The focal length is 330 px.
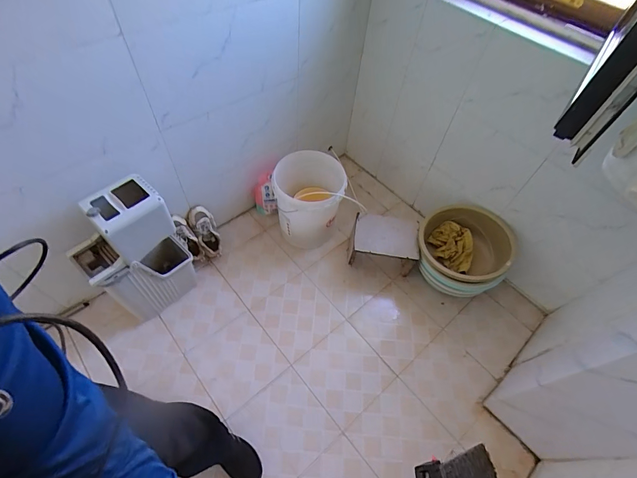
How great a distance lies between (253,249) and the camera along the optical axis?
1576mm

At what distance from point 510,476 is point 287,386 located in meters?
0.866

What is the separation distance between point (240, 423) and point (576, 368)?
1087mm

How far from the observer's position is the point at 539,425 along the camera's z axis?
1.098 meters

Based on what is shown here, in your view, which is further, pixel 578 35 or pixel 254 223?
pixel 254 223

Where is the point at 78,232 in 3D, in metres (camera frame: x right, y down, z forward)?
(-0.799, -0.023, 1.103)

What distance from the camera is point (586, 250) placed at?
125.2 centimetres

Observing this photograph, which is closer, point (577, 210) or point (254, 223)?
point (577, 210)

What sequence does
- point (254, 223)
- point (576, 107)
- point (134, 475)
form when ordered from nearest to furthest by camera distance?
point (134, 475)
point (576, 107)
point (254, 223)

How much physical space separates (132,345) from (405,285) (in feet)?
3.853

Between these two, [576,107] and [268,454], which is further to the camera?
[268,454]

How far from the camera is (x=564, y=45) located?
1.100m

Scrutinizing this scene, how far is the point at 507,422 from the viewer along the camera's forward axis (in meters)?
1.218

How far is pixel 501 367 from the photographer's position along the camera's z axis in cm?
137.4

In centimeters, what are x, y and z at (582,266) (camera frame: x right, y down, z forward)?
(102.5, 10.7, 128.5)

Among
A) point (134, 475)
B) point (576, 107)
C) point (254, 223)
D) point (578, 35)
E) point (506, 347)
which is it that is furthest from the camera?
point (254, 223)

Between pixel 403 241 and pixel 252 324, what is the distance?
28.49 inches

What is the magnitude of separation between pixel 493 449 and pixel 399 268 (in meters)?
0.772

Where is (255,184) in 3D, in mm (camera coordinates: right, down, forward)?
(-318, -271, 1660)

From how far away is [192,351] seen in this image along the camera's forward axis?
4.342 ft

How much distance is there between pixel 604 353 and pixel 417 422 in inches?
26.43

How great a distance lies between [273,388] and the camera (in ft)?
4.228

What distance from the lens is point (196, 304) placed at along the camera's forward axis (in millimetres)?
1426
